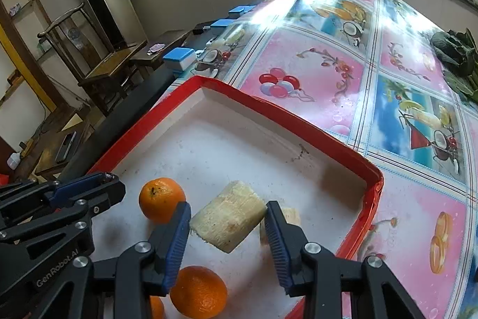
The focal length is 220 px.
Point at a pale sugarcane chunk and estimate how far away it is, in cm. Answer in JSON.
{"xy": [224, 223], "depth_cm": 10.3}
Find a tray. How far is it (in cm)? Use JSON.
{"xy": [210, 135], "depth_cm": 20.5}
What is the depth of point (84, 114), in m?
1.584
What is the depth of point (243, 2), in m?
1.107
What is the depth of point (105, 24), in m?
1.253
